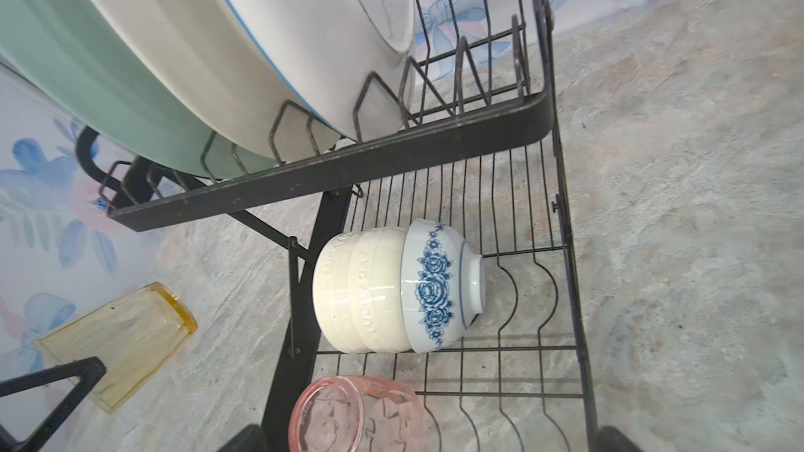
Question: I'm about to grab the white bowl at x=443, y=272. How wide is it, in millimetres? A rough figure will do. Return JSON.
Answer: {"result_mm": 69}

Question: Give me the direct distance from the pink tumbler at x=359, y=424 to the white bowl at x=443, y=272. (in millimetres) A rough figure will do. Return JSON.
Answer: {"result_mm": 117}

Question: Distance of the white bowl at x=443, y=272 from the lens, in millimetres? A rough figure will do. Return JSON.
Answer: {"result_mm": 263}

